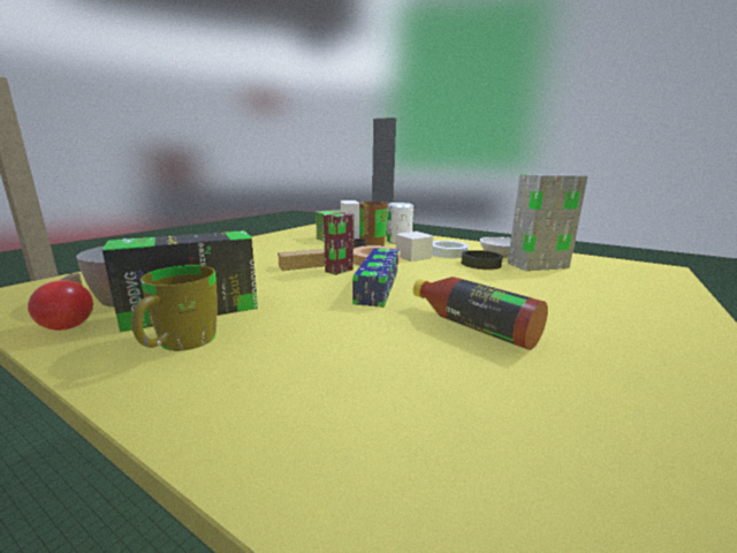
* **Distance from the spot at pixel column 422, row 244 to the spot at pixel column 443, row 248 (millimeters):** 68
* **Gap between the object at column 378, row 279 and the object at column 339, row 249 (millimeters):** 42
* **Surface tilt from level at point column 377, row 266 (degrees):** 0
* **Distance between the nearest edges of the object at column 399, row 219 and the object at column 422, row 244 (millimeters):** 102
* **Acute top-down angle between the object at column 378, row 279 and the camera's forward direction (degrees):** 10
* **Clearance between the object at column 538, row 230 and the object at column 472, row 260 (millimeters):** 21
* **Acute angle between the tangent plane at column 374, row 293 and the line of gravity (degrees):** 0
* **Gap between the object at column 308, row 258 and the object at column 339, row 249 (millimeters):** 22
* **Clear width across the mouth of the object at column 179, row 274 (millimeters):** 77
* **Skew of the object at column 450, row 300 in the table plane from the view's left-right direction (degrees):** 47
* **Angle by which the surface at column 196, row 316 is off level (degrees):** 85
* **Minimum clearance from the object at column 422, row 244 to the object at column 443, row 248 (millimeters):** 24
